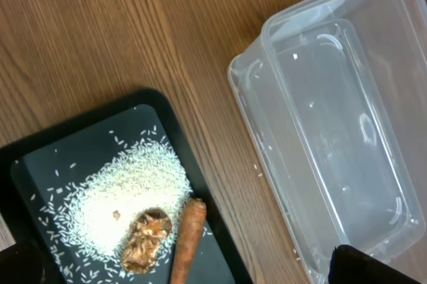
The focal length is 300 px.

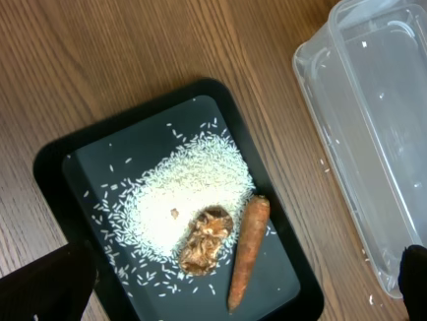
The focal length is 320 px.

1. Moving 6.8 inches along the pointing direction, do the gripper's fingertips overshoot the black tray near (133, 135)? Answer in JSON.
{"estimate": false}
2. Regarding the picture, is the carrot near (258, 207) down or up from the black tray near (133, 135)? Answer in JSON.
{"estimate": "down"}
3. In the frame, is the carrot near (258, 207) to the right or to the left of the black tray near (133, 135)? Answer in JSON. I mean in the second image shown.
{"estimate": "right"}
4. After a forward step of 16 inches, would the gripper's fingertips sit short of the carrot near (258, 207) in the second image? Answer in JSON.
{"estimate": false}
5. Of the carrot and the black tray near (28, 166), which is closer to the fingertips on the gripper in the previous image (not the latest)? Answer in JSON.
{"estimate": "carrot"}
